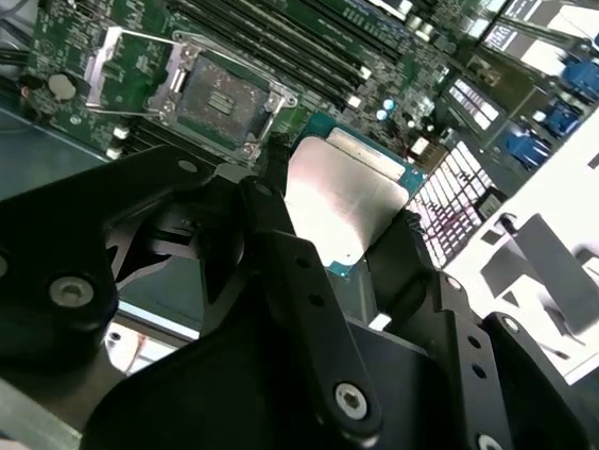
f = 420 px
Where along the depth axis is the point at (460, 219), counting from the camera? Approx. 9.7 inches
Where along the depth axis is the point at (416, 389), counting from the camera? Approx. 3.1 inches
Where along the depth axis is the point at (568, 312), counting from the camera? Approx. 11.7 inches
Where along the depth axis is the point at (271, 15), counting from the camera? Approx. 11.6 inches
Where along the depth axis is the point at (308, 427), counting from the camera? Approx. 2.3 inches
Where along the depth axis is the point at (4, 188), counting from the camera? Approx. 11.0 inches
